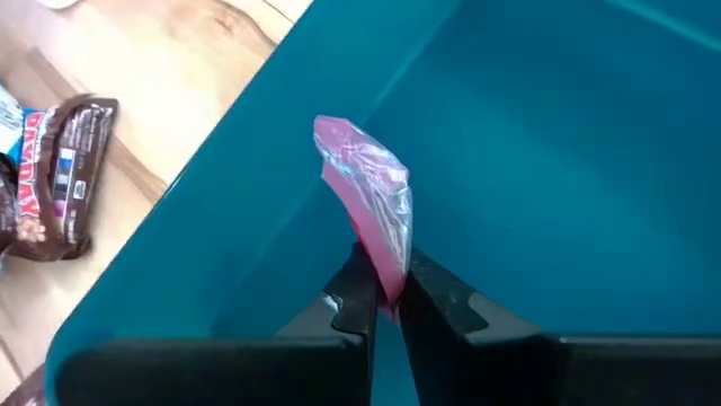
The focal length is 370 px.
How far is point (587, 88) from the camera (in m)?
0.154
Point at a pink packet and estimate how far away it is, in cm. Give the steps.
Pixel: (364, 175)
Endpoints: (351, 215), (408, 185)
Size in pixels = √((408 - 351)² + (215 - 185)²) = 64 px
True size ≈ 1.7 cm
Distance = focal length · true size / size in pixels = 370 · 1.7 / 64 = 9.8 cm
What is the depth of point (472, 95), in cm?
16.6
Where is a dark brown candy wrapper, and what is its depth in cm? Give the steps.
Pixel: (65, 135)
Endpoints: (42, 260), (75, 97)
Size in pixels = √((75 - 42)² + (260 - 97)²) = 166 px
True size ≈ 9.0 cm
Distance = focal length · true size / size in pixels = 370 · 9.0 / 166 = 20.1 cm
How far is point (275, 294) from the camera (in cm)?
17.1
